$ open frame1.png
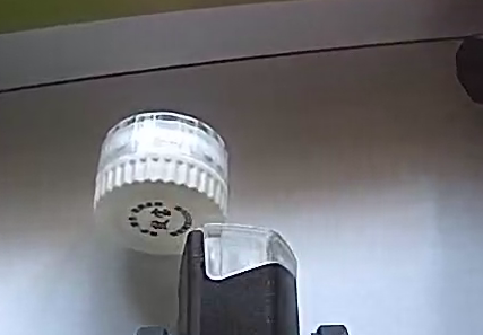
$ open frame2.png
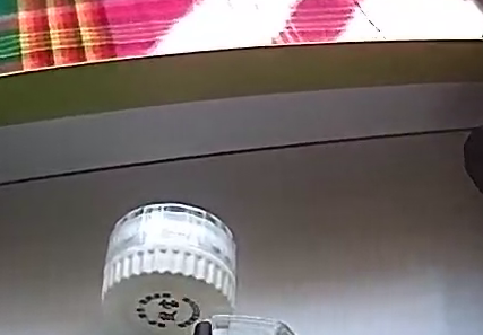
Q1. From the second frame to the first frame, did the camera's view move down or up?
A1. Down

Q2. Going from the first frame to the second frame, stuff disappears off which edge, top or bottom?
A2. Bottom

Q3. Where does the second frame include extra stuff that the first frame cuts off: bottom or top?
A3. Top

